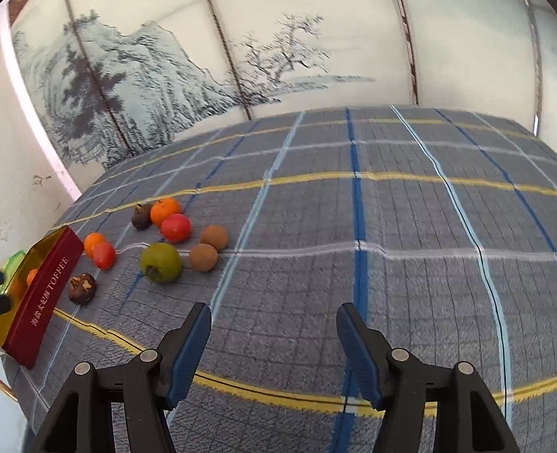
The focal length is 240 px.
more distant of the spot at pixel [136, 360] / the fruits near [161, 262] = fruits near [161, 262]
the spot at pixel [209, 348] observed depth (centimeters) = 14
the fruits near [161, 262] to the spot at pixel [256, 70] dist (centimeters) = 62
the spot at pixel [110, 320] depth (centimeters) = 17
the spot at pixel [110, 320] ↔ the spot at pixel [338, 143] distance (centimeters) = 36
